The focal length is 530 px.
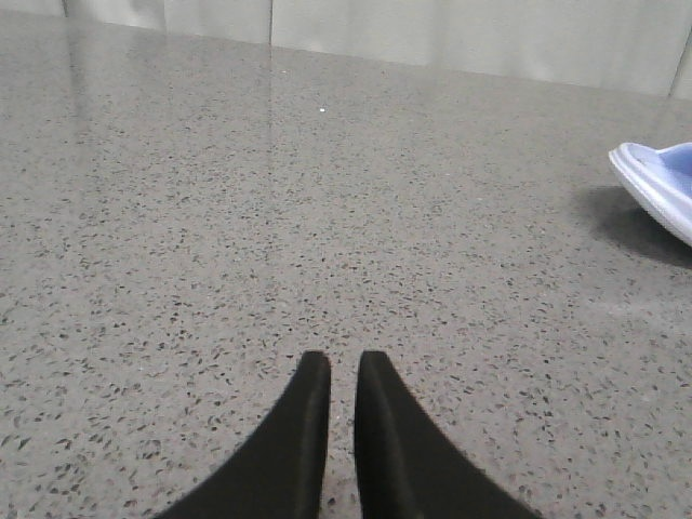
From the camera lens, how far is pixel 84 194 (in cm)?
27.8

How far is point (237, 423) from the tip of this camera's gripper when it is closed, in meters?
0.068

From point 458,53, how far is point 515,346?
45.1 centimetres

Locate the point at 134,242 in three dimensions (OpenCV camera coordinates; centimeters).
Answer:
(-9.7, 0.2, 24.6)

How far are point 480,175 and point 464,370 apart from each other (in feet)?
0.592

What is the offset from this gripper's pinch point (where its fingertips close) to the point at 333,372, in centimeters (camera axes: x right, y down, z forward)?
(-0.4, 1.5, 7.5)

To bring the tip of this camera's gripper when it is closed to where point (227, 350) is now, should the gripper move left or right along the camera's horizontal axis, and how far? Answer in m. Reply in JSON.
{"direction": "left", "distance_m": 0.043}

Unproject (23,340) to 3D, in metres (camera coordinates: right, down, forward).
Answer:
(-0.114, 0.036, 0.190)

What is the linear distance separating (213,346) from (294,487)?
13.7 centimetres

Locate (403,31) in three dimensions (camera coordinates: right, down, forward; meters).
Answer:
(0.062, -0.222, 0.577)

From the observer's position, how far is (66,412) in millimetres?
167

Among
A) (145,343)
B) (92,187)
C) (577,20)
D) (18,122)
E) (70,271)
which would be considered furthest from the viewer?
(577,20)

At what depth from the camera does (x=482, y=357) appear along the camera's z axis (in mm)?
206

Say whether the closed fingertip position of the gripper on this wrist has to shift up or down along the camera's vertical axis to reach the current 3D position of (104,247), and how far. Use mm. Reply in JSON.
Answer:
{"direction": "up", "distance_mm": 29}

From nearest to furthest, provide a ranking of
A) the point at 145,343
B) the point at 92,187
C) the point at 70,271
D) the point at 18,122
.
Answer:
1. the point at 145,343
2. the point at 70,271
3. the point at 92,187
4. the point at 18,122

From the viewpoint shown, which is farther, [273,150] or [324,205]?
[273,150]

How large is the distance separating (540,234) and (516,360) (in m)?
0.107

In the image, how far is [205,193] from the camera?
11.50 inches

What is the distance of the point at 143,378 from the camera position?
18.0cm

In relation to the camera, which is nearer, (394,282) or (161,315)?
(161,315)

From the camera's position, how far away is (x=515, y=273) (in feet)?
0.844

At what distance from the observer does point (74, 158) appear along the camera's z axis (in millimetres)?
311

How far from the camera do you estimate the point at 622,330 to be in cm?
22.9

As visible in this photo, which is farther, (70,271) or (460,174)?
(460,174)

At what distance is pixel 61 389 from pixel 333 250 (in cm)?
12.8

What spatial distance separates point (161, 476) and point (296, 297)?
0.089 meters

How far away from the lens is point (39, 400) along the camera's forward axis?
169mm
